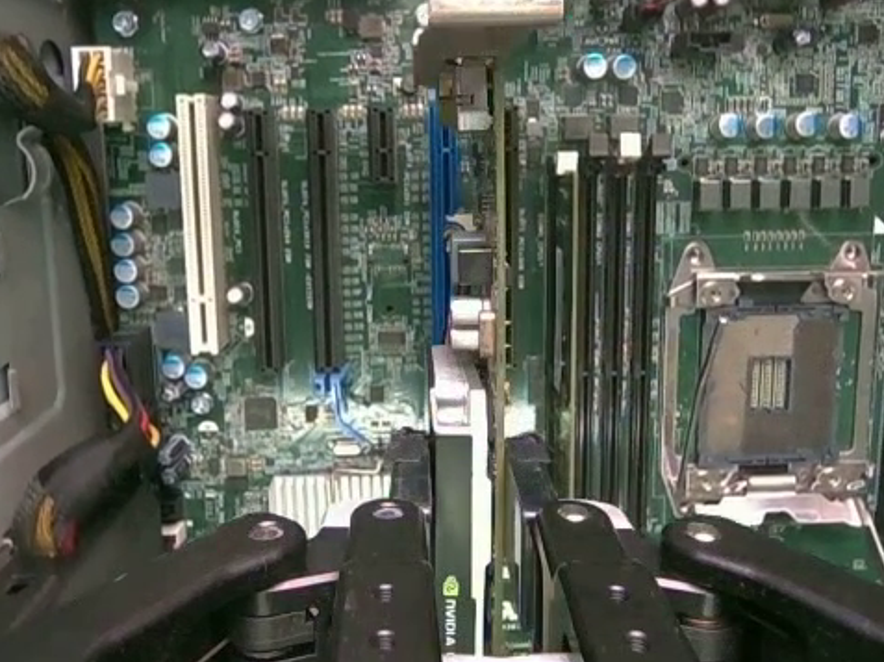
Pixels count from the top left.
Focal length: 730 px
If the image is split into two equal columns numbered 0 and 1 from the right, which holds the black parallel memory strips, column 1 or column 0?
Column 0.

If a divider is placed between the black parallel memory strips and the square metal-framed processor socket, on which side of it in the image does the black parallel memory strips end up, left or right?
Left.

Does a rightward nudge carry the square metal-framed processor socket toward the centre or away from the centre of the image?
Away from the centre.

